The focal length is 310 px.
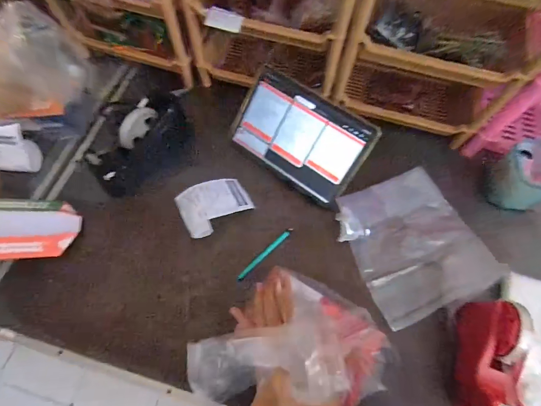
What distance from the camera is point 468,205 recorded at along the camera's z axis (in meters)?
0.649

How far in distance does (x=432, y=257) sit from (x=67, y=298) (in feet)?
2.047

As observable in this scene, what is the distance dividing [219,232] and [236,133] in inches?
8.07

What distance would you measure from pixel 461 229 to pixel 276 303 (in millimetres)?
374

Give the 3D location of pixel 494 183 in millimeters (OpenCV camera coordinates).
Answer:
(433, -37, 600)

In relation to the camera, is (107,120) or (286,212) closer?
(286,212)

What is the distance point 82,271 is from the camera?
0.533 metres

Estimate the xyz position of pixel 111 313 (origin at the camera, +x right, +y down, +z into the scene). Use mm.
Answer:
(-276, 191, 534)

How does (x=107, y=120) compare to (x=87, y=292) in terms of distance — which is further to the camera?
(x=107, y=120)

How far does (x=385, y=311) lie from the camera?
1.678ft

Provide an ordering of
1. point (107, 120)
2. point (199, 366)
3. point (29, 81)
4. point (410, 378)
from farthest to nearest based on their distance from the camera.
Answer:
point (107, 120) > point (29, 81) > point (410, 378) > point (199, 366)

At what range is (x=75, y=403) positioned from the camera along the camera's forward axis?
3.401 feet

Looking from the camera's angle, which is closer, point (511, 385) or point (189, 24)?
point (511, 385)

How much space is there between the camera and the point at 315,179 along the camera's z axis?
0.590 metres

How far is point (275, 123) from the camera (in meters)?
0.594

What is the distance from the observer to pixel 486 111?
1.814 ft

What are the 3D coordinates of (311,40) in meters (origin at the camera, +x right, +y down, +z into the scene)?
(0.070, -0.274, 0.523)

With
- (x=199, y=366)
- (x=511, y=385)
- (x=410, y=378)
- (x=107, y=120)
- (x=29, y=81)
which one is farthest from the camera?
(x=107, y=120)

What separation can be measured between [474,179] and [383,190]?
0.204 m

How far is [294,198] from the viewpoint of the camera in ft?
1.965

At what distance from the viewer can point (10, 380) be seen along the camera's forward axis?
1.080m

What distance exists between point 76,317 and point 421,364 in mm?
557

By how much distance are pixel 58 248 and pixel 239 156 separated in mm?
362
